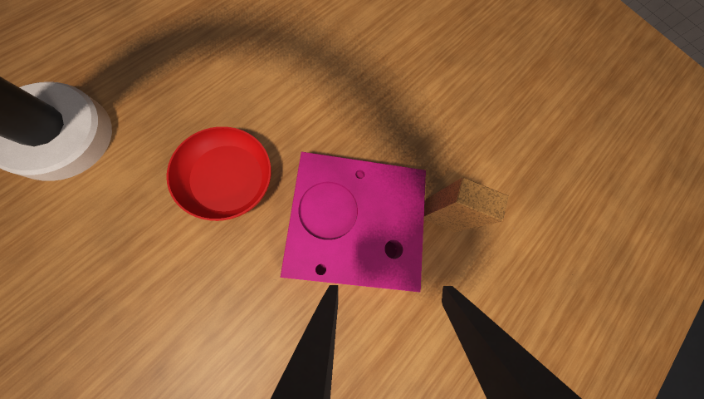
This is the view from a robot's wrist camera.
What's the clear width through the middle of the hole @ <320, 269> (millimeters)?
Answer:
9 mm.
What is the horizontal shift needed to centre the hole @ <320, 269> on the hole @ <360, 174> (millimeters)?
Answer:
93 mm.
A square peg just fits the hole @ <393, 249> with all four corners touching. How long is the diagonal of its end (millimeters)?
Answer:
17 mm.
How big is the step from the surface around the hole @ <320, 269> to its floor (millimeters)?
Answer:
14 mm.
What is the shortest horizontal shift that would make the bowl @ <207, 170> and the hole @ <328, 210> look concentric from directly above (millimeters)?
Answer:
103 mm.
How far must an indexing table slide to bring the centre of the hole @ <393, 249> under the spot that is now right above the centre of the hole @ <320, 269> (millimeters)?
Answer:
67 mm.
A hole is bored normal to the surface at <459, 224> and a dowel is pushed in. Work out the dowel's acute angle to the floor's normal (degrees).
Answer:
90°.
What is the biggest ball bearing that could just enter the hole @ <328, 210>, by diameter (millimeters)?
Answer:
53 mm.
